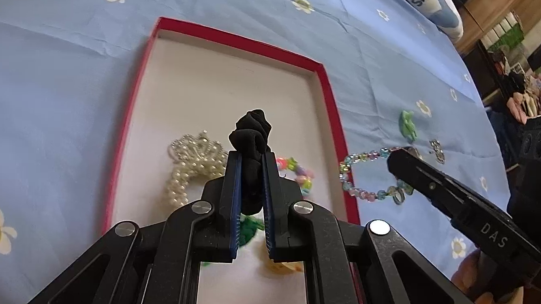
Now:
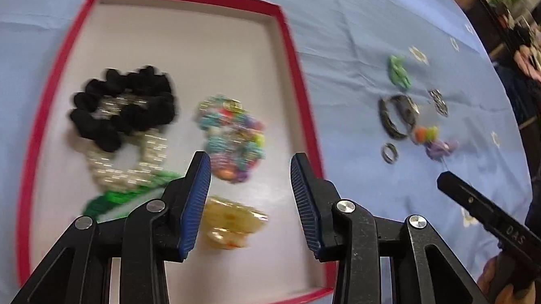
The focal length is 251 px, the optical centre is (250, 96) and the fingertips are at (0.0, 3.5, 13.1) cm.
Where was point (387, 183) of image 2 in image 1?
[395, 221]
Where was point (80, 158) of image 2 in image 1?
[153, 197]
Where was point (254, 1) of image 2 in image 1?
[301, 57]
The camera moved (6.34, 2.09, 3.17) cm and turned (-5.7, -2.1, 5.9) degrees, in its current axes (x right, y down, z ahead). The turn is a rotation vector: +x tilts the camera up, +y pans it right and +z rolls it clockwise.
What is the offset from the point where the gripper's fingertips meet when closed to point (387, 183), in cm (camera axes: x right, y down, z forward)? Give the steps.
Match in image 1: (395, 221)
Lens distortion: too large to triangulate
Estimated depth: about 22.5 cm
Right of the camera: about 14.4 cm
Down from the camera: about 9.2 cm
Offset = (right, down, depth) - fingertips = (14.4, 9.2, 22.5) - (0.0, 3.5, 13.1) = (14.4, 5.7, 9.4) cm
If I closed now, would that point be between the fingertips? no
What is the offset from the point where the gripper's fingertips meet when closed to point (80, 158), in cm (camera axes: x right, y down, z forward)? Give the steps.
Match in image 1: (153, 197)
Lens distortion: too large to triangulate
Estimated depth: about 15.0 cm
Right of the camera: about -12.5 cm
Down from the camera: about 4.6 cm
Offset = (right, down, depth) - fingertips = (-12.5, 4.6, 15.0) - (0.0, 3.5, 13.1) = (-12.5, 1.1, 1.9) cm
If I closed now, would that point be between the fingertips? no
